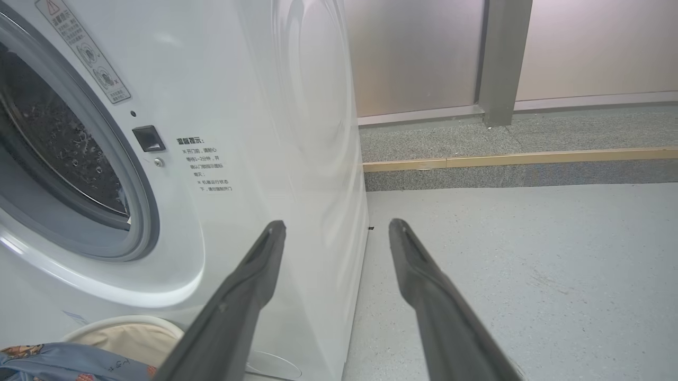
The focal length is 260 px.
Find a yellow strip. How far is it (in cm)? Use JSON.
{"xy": [519, 158], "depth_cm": 78.8}
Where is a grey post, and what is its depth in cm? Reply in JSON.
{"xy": [501, 59], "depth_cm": 85.8}
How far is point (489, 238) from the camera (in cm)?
67.9
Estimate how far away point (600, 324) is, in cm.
46.0
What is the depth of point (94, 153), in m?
0.398
